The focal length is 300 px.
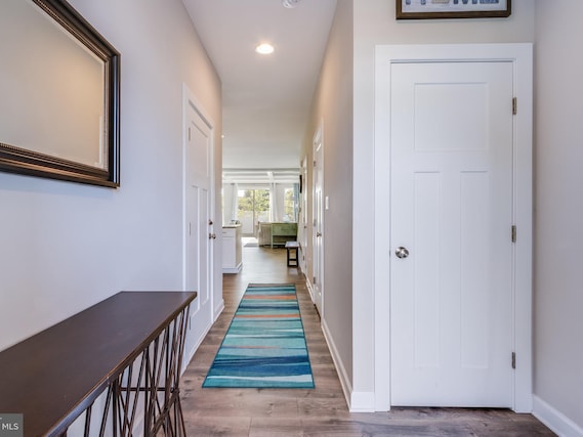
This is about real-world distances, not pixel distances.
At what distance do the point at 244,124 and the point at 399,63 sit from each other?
3.56 meters

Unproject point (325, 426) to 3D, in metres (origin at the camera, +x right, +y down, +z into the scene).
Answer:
(0.17, 1.08, 1.56)

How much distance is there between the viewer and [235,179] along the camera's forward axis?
11373mm

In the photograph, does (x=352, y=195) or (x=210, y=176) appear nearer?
(x=352, y=195)

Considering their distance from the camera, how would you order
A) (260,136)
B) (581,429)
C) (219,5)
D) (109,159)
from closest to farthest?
(109,159) < (581,429) < (219,5) < (260,136)

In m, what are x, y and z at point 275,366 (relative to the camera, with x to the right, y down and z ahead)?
(-0.12, 1.06, 2.13)

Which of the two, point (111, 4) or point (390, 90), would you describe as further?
point (390, 90)

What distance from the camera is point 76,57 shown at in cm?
97

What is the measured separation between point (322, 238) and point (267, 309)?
3.61ft

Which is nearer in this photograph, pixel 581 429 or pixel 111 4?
pixel 111 4

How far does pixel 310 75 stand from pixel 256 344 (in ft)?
9.01

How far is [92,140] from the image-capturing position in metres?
1.07

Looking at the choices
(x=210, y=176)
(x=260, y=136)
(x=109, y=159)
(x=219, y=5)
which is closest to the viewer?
(x=109, y=159)

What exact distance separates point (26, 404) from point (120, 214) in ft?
2.87

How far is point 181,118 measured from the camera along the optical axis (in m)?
2.07

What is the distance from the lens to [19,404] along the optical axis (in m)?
0.52

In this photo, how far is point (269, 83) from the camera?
11.2 ft

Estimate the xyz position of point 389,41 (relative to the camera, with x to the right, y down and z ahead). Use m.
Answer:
(0.53, -0.97, 1.66)

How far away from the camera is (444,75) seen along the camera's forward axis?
170cm

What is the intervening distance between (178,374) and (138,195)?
837mm

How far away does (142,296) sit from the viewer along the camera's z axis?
1.21 metres

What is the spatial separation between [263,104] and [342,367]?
11.0 ft

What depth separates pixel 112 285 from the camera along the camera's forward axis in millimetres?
1214
